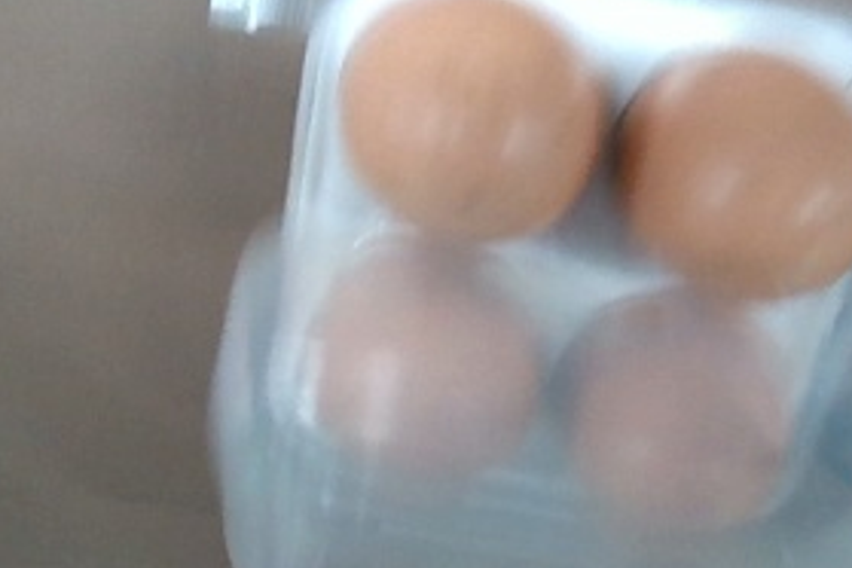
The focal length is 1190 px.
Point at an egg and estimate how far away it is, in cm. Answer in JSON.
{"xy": [468, 105], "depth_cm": 17.6}
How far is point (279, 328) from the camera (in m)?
0.24
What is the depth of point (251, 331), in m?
0.25
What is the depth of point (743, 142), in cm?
17.9
